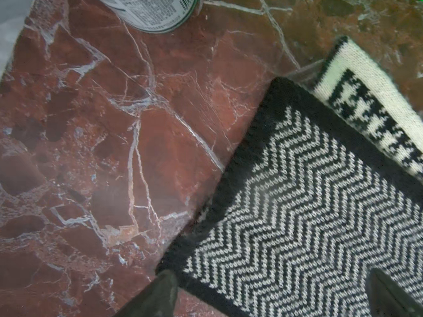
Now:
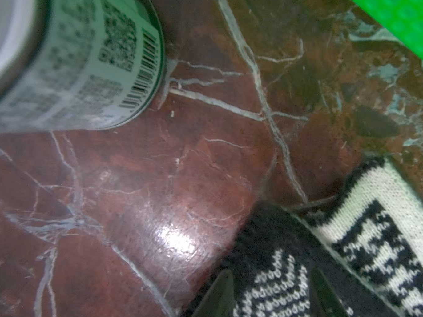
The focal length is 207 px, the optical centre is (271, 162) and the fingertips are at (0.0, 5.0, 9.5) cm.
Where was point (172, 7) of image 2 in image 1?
out of view
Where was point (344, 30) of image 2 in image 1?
out of view
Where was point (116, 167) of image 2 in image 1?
[174, 58]
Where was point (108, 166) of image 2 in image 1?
[169, 58]
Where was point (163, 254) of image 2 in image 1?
[209, 117]
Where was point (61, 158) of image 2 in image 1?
[140, 56]
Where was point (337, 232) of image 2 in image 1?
[327, 91]
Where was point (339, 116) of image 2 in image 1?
[312, 5]
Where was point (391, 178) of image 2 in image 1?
[354, 50]
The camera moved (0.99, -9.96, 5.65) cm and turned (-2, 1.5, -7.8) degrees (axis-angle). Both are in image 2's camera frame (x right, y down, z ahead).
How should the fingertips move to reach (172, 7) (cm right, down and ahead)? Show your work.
In image 1: out of view, so can't triangulate
Depth ≈ 9.8 cm
Right of the camera ≈ -4.7 cm
Down from the camera ≈ -6.9 cm
Offset = (right, down, depth) - fingertips = (-4.7, -6.9, 9.8) - (0.0, 5.0, 9.5) = (-4.7, -11.9, 0.3) cm
If I closed now, would that point be between the fingertips? no
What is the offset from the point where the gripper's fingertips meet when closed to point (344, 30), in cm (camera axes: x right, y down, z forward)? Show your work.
In image 1: out of view, so can't triangulate
Depth ≈ 10.4 cm
Right of the camera ≈ 3.7 cm
Down from the camera ≈ -6.2 cm
Offset = (right, down, depth) - fingertips = (3.7, -6.2, 10.4) - (0.0, 5.0, 9.5) = (3.7, -11.2, 0.9) cm
If I closed now, would that point be between the fingertips? no
